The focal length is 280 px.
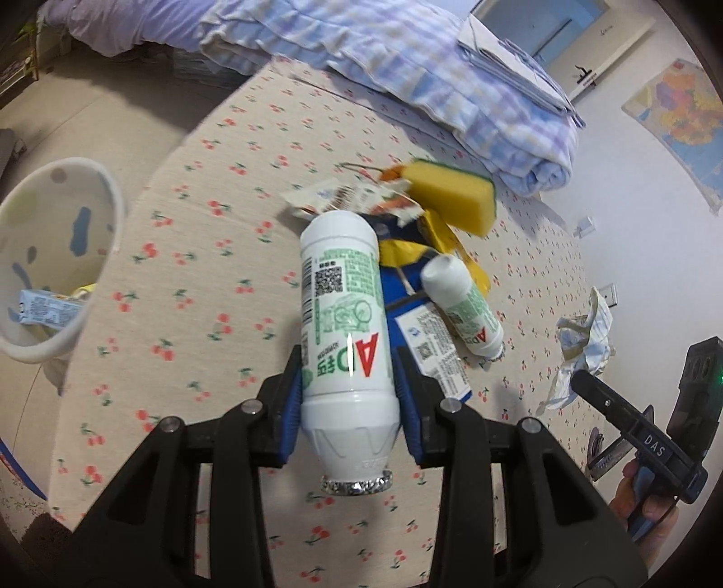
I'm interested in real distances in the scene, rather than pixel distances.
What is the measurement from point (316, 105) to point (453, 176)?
0.198 metres

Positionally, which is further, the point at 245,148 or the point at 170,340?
the point at 245,148

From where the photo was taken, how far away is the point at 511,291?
31.1 centimetres

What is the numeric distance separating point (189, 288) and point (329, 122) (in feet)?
0.792

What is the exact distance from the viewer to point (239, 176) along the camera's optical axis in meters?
0.207

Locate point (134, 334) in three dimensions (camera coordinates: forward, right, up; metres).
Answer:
(0.131, -0.133, -0.031)

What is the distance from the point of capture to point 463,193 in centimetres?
21.1

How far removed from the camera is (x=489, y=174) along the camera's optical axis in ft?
1.310

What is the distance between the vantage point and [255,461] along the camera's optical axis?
6.0 centimetres

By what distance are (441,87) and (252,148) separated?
0.873ft

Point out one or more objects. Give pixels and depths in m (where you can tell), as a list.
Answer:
- white spotted bin [54, 253]
- cherry-print bed sheet [203, 235]: 0.176 m
- paper wad [583, 343]: 0.150 m
- yellow sponge [457, 194]: 0.215 m
- blue carton [429, 343]: 0.193 m
- white drink bottle [343, 316]: 0.096 m

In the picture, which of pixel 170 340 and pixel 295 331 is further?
pixel 295 331

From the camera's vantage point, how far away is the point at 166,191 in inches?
6.82

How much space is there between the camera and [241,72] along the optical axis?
410 millimetres

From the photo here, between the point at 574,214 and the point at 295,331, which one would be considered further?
the point at 574,214

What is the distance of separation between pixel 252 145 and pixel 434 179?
0.556ft

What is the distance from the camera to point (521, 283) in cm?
33.1

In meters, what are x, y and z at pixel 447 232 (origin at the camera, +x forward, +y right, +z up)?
(0.253, 0.093, 0.050)
